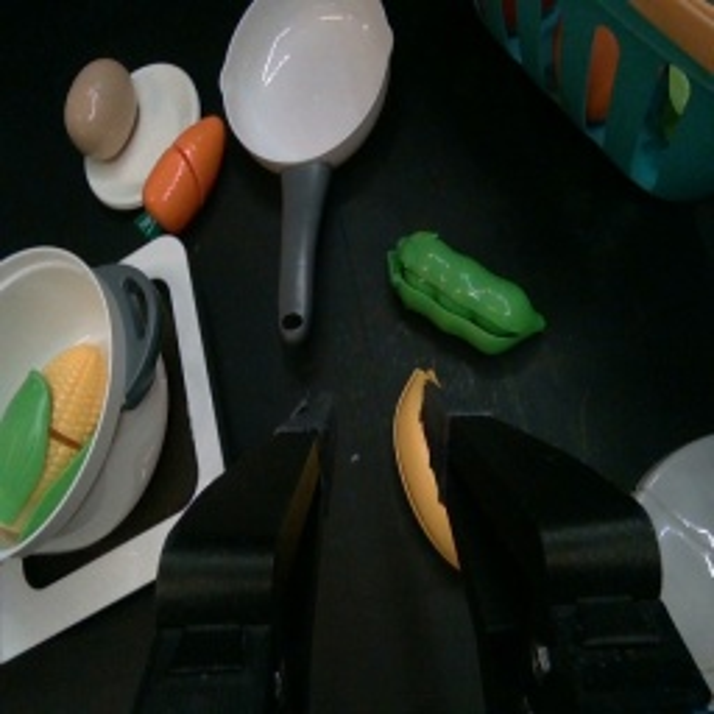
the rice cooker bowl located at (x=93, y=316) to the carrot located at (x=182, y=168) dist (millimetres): 101
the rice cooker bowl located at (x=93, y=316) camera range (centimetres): 24.5
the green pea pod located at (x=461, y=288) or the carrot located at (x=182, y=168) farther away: carrot
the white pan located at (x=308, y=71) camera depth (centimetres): 31.8
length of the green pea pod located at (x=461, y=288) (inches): 3.4
